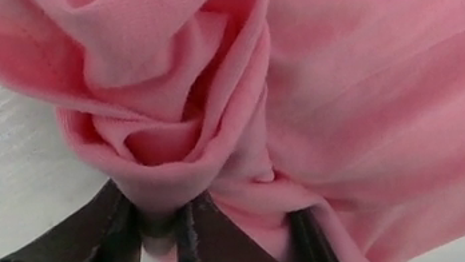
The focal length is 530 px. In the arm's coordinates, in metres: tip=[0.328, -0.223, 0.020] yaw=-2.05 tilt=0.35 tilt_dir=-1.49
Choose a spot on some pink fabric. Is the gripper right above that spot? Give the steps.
Pink fabric: pixel (378, 54)
Spot straight below the gripper: (161, 173)
Offset right in the image ≈ 0.067 m
Offset up in the image ≈ 0.026 m
Image right, in the arm's axes = (cos(yaw), sin(yaw)) = (cos(-2.05), sin(-2.05)) = (-0.461, -0.887)
Image up, in the arm's axes = (-sin(yaw), cos(yaw)) = (0.887, -0.461)
Move = offset right × image right + offset up × image up = 0.067 × (-0.461, -0.887) + 0.026 × (0.887, -0.461) = (-0.008, -0.071) m
Goal = tip + move = (0.328, -0.223) + (-0.008, -0.071) = (0.320, -0.294) m
Distance to move = √((-0.008)² + (-0.071)²) = 0.071 m
Lined up (within 0.02 m)? 0.071 ≥ 0.02, so no
